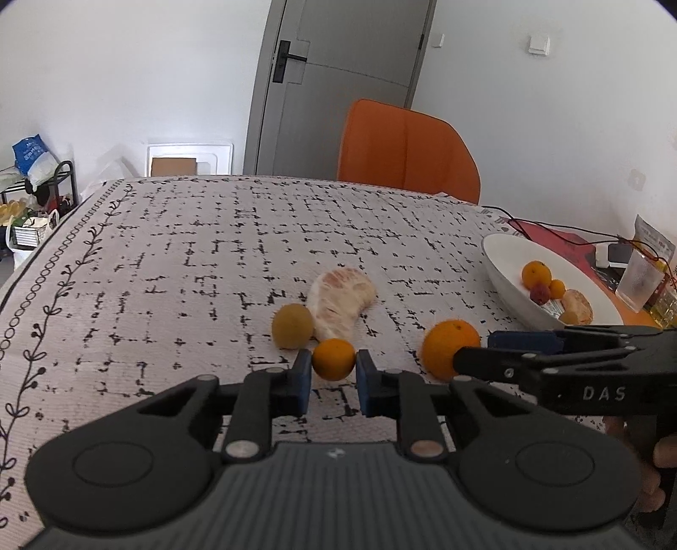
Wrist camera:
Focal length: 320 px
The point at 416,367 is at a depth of 20.4 centimetres.
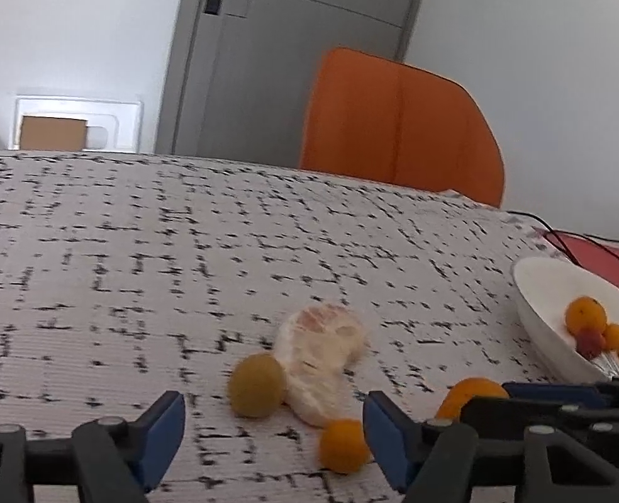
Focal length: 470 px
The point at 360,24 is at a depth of 165.2 centimetres.
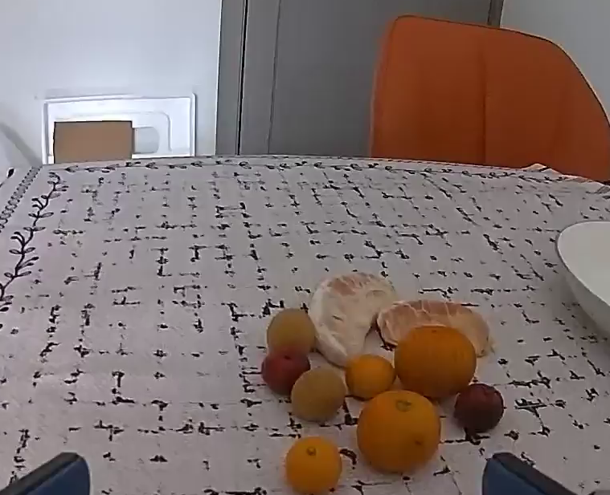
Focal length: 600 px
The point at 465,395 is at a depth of 29.0 centimetres.
